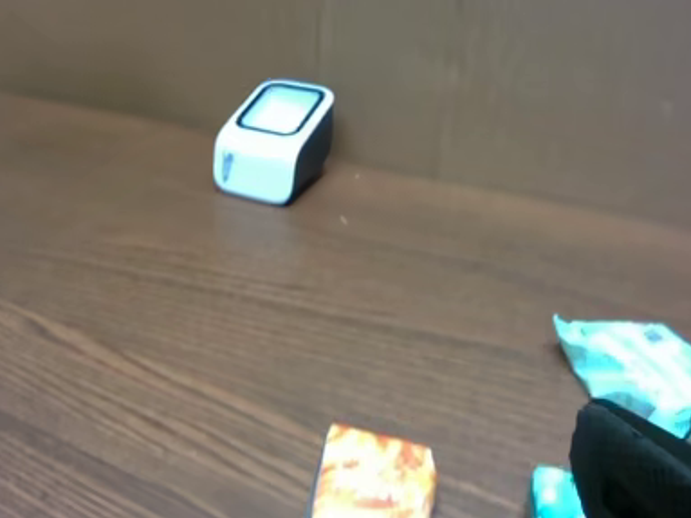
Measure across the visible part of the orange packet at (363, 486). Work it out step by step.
True size ≈ 5.2 cm
Endpoints: (316, 480), (433, 497)
Apparent size = √((433 − 316)² + (497 − 480)²) = 118 px
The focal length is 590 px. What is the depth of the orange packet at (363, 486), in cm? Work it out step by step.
Distance from the camera = focal length × true size ÷ apparent size = 590 × 5.2 ÷ 118 = 26.0 cm
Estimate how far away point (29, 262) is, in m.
0.469
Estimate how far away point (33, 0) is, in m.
0.842
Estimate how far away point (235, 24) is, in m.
0.684
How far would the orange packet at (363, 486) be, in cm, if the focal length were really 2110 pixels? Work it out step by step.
Distance from the camera = focal length × true size ÷ apparent size = 2110 × 5.2 ÷ 118 = 93.0 cm
